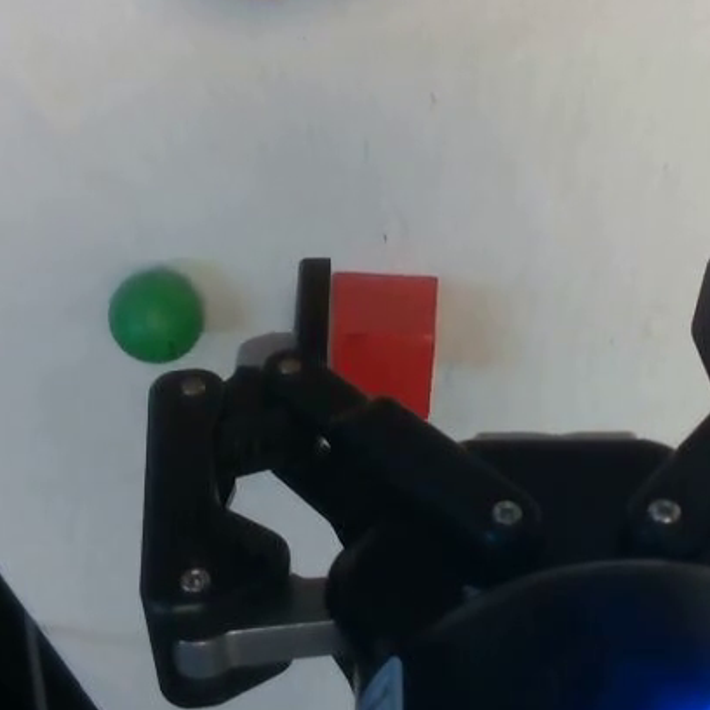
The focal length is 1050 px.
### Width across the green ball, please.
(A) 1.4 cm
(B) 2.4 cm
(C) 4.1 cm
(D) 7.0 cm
(C)

